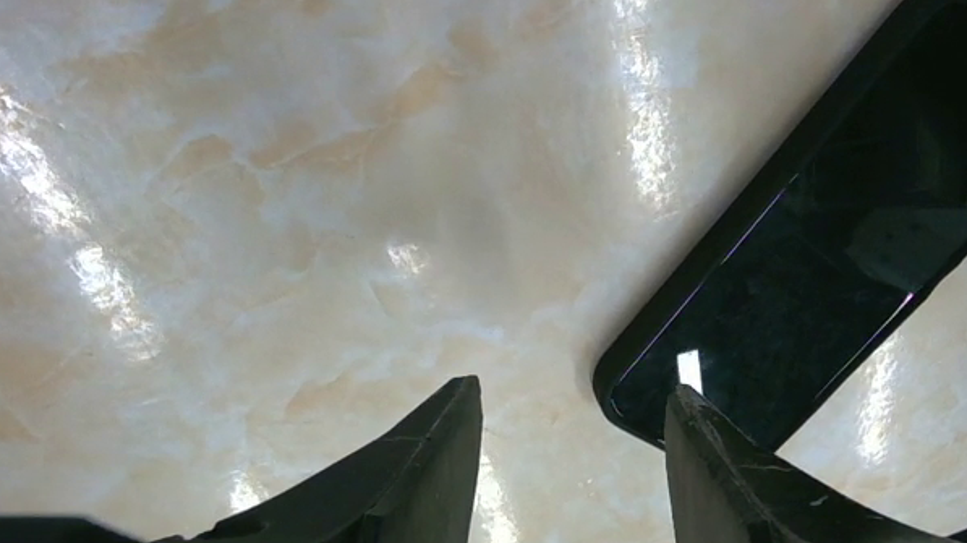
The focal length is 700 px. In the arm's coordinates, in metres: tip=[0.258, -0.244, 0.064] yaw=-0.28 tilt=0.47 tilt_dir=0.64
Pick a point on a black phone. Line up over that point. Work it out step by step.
Black phone: at (849, 226)
Spot straight below the gripper: (511, 295)
Gap right in the image ~ 0.096 m
Gap up in the image ~ 0.015 m
Image right, in the arm's axes = (cos(yaw), sin(yaw)) = (cos(-0.28), sin(-0.28)) = (0.961, -0.276)
Image up, in the arm's axes = (-sin(yaw), cos(yaw)) = (0.276, 0.961)
Move = gap right * image right + gap up * image up = 0.096 * (0.961, -0.276) + 0.015 * (0.276, 0.961) = (0.096, -0.012) m
Target = tip + move = (0.258, -0.244) + (0.096, -0.012) = (0.354, -0.256) m
Length of the move = sqrt(0.096**2 + (-0.012)**2) = 0.097 m
Already lined up (within 0.02 m)? 0.097 >= 0.02, so no
